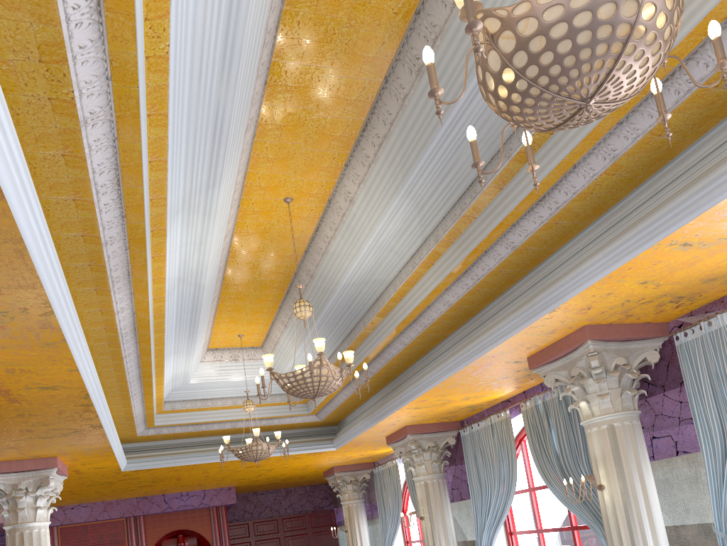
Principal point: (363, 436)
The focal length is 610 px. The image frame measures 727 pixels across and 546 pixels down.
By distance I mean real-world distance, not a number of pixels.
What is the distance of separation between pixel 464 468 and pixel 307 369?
5.99 meters

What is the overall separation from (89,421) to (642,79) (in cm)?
643

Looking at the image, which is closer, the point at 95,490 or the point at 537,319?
the point at 537,319

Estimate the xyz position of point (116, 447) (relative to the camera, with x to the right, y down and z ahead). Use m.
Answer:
(-3.63, 0.16, 8.94)

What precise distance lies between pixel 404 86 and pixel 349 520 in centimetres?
1157

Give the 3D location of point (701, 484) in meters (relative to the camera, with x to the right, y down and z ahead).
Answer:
(3.46, 0.49, 6.23)

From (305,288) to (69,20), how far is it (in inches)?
211

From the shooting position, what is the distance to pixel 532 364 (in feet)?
22.8

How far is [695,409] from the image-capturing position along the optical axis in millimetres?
6019

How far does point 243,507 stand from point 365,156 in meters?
14.2

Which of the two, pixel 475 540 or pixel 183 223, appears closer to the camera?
pixel 183 223

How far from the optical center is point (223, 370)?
10439 millimetres

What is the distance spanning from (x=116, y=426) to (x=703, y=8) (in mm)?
9009

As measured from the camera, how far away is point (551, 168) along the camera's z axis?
4372mm

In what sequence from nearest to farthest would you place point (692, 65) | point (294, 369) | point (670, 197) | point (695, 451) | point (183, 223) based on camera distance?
point (692, 65), point (670, 197), point (183, 223), point (695, 451), point (294, 369)

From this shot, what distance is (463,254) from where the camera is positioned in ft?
18.5

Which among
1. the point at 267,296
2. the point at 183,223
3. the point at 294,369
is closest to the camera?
the point at 183,223

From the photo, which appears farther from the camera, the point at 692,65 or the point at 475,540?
the point at 475,540

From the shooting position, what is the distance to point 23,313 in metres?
3.93

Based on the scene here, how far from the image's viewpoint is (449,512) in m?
10.8

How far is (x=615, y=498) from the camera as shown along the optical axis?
6262 mm

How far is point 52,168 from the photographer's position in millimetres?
3422

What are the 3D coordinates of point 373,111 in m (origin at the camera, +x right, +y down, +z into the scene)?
(0.08, -2.67, 4.99)
